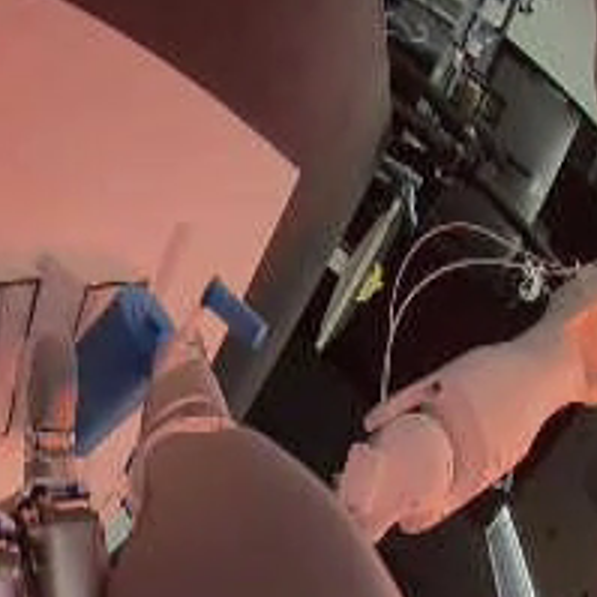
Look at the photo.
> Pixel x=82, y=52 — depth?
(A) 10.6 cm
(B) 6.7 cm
A
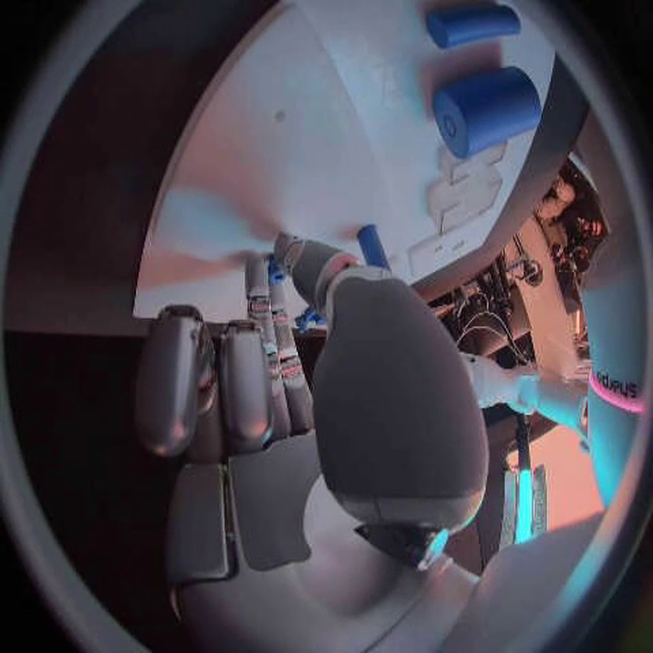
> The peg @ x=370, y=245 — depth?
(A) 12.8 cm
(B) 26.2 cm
A
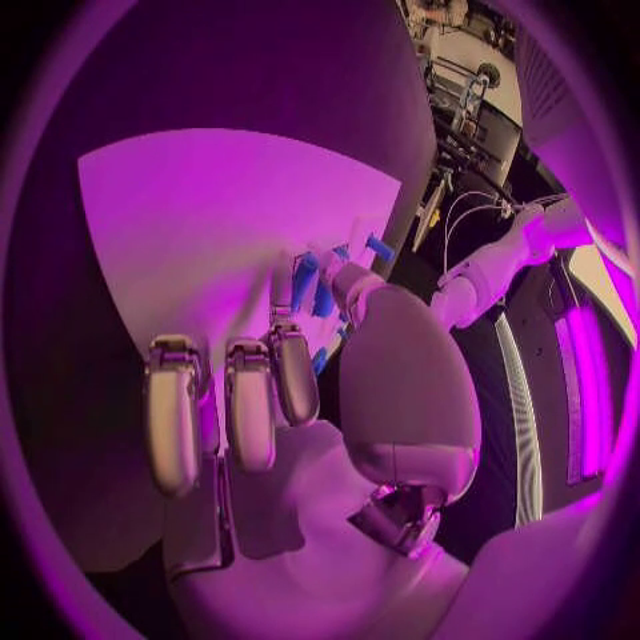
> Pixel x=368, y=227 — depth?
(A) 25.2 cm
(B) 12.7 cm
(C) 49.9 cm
A
